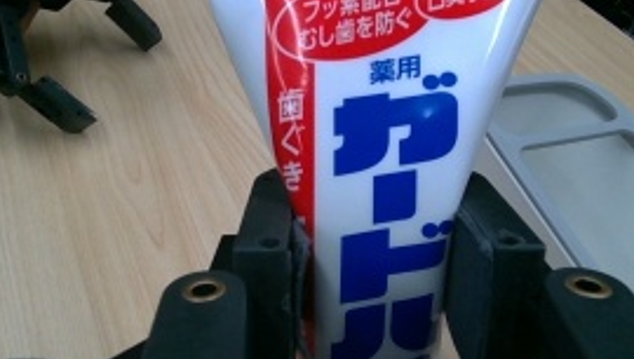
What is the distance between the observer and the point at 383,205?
0.081 meters

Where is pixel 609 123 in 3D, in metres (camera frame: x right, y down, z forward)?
(0.132, -0.025, 0.226)

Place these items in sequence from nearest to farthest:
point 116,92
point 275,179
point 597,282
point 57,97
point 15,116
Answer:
point 597,282 → point 275,179 → point 57,97 → point 15,116 → point 116,92

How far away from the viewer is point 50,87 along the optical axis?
0.987ft

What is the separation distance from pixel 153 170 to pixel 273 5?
26.9 centimetres

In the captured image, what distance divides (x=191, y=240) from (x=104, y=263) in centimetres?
4.7

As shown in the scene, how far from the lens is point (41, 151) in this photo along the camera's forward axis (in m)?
0.319

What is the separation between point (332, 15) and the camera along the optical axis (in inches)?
2.70

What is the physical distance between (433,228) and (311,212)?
0.020 m

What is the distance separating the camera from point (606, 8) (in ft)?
5.545

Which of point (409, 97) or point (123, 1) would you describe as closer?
point (409, 97)

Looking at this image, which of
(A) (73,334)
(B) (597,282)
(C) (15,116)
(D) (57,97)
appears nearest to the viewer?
(B) (597,282)

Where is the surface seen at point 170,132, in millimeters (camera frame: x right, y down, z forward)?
(-97, -31, 341)

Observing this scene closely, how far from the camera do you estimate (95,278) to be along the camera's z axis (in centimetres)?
27.0

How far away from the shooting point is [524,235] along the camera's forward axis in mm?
75

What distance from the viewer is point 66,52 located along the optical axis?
0.380 metres

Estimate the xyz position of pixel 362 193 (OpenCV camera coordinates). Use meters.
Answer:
(0.007, 0.002, 0.080)

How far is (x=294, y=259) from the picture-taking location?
7.8cm

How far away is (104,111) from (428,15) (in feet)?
1.051

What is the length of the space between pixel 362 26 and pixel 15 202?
28.8cm

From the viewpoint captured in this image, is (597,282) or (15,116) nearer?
(597,282)

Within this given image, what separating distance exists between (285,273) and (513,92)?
7.77 inches

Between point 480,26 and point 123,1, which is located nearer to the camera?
point 480,26
